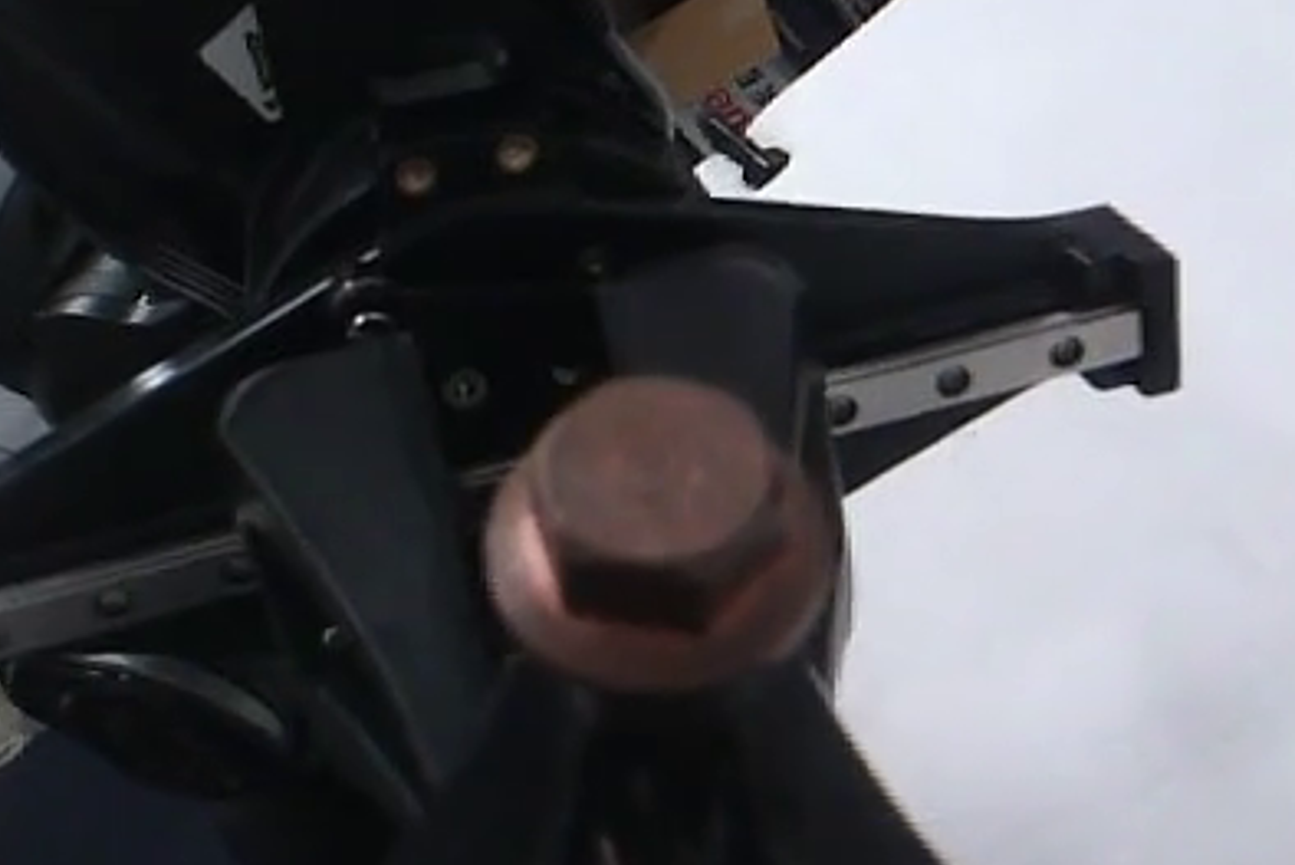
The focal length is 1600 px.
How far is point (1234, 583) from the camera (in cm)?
38.6
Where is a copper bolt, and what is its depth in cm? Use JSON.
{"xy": [662, 557], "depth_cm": 9.3}
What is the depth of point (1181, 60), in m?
0.546
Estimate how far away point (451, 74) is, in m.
0.205
